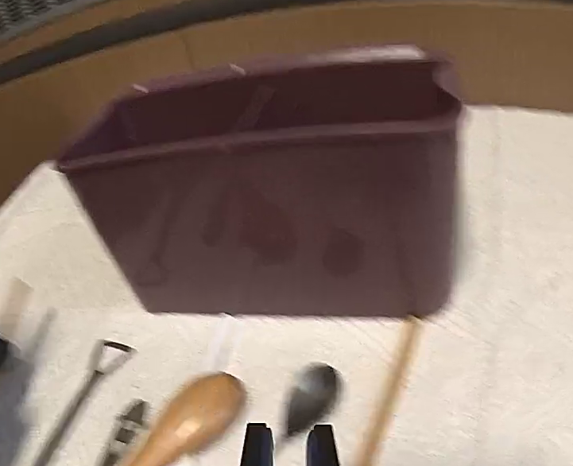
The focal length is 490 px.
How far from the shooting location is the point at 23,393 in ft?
0.811

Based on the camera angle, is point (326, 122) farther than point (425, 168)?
Yes

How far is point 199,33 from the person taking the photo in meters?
0.424

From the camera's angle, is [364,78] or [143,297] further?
[143,297]

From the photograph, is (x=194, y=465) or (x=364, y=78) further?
(x=364, y=78)

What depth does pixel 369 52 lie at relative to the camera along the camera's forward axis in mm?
234

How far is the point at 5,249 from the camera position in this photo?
0.374 m

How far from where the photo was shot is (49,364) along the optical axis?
10.25 inches

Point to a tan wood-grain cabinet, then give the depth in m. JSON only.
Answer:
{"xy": [567, 43], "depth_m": 0.326}

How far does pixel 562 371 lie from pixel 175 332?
0.650 ft

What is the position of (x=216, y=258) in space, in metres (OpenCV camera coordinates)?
(-0.033, 0.012, 0.232)

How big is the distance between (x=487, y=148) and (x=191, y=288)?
0.762 ft

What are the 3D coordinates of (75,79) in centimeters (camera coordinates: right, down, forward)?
(-23.0, -17.7, 49.1)

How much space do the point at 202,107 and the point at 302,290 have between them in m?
0.115

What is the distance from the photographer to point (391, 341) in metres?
0.223

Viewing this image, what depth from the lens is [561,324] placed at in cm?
20.7

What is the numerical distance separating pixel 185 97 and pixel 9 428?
0.211m

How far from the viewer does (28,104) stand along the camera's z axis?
0.530m
